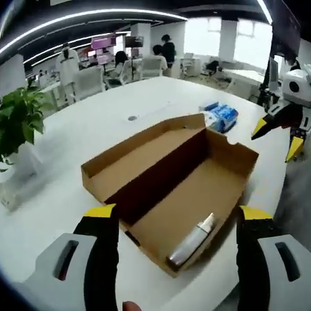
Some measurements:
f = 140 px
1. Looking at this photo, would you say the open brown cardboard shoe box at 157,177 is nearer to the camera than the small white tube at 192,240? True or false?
false
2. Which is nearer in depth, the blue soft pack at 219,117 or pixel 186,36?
the blue soft pack at 219,117
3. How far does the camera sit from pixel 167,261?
0.188 m
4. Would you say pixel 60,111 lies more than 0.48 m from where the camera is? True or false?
true
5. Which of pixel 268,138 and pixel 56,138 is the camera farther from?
pixel 56,138
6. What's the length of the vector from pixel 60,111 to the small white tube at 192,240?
1.029 m
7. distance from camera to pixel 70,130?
0.551 m
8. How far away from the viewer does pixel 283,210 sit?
0.215 m
